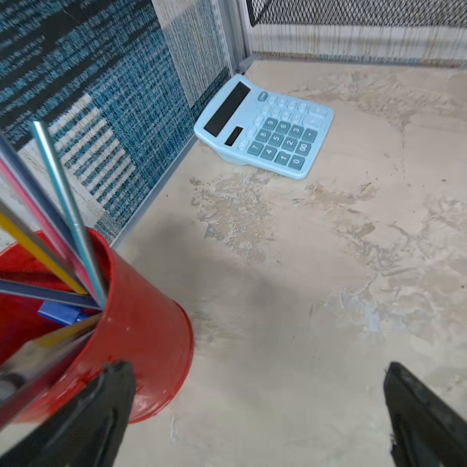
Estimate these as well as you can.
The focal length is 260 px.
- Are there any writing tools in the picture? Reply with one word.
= Yes
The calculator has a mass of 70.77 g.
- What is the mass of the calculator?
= The calculator has a mass of 70.77 g.
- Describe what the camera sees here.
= A red cup filled with pencils and other stationery stands on a worn, beige surface, with a light blue calculator lying further back. Woven, patterned panels border the surface along the left and the back. Two dark gripper fingers show at the bottom of the view.
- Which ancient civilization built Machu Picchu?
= The Inca
- Q: in the tool frame, how should the end effector translate to align with the blue calculator @ (264, 129)? Measure in cm. Just the number. Positive means right and up.
= (+0.6, +4.3)
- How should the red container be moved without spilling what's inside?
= Keep it upright and move slowly.
